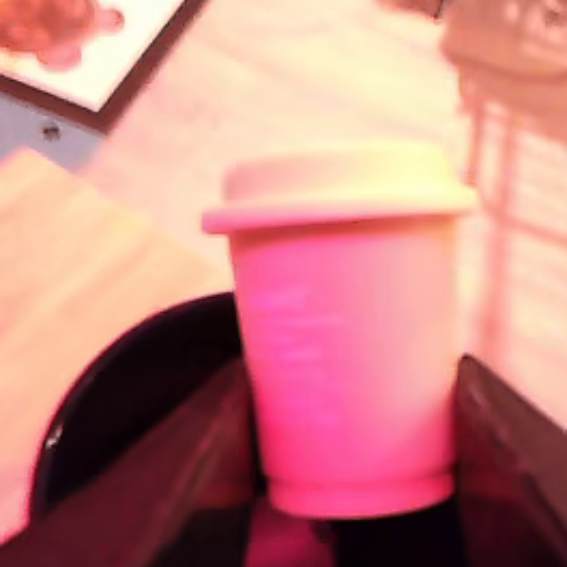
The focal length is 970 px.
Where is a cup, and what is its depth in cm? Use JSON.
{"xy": [340, 230], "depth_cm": 11.1}
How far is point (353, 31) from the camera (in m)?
1.552
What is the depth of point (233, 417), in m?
0.109
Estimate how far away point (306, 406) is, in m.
0.117
